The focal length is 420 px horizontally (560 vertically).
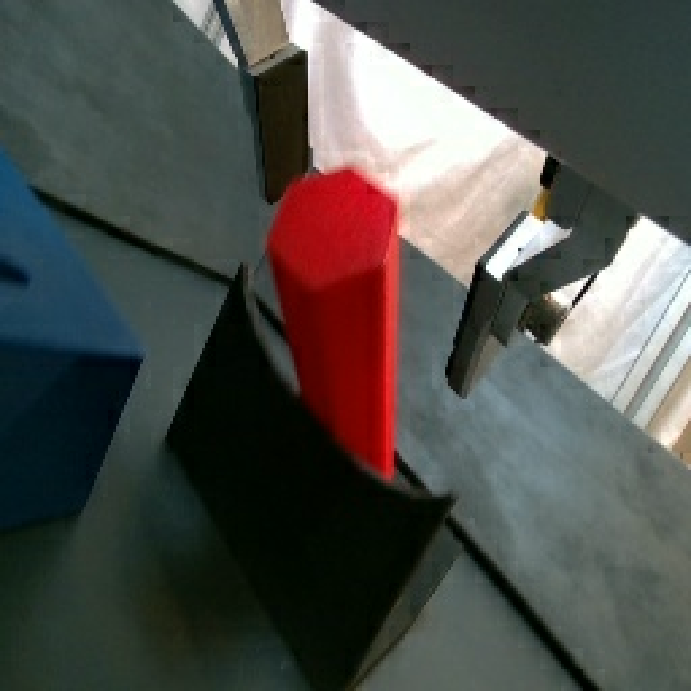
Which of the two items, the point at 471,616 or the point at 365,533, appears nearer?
the point at 365,533

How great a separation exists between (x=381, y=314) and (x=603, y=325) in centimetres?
50.2

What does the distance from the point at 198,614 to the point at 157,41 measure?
417 millimetres

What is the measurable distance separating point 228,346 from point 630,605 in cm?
33.6

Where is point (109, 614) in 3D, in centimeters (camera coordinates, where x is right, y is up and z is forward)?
(-6.8, -5.9, 12.4)

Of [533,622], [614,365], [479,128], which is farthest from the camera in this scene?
[479,128]

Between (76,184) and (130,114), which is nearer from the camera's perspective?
(76,184)

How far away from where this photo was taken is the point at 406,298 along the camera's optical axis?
0.490 m

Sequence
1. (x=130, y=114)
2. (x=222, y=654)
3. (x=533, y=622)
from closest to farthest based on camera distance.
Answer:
(x=222, y=654) < (x=533, y=622) < (x=130, y=114)

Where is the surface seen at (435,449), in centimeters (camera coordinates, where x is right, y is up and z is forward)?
(9.0, -6.9, 38.5)

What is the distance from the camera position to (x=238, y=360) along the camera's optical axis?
18.7cm

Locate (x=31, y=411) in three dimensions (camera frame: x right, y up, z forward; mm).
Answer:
(-82, -13, 112)

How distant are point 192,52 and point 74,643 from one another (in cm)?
45.7

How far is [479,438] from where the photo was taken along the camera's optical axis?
15.44 inches

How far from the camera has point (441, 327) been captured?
0.467m

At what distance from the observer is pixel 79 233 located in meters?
0.319

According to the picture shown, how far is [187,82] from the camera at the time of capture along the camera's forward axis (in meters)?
0.438

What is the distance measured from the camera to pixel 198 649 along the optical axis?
0.134m

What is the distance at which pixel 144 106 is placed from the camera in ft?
1.280

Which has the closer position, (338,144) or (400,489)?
(400,489)

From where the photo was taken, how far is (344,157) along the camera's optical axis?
728 mm

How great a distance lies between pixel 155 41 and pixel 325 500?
0.405 metres

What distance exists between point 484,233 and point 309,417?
50.0 cm
